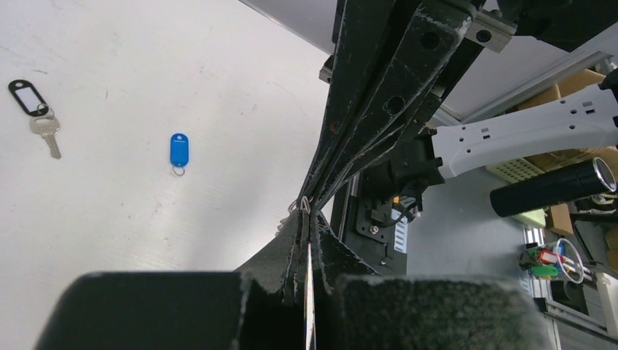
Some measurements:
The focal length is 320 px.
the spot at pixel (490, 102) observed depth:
778 millimeters
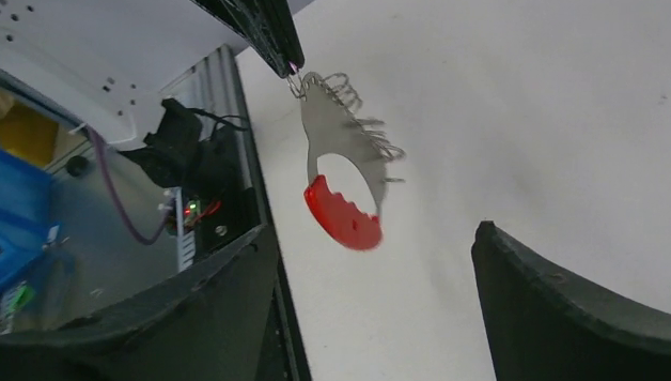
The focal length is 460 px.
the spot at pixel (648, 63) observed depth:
405 millimeters
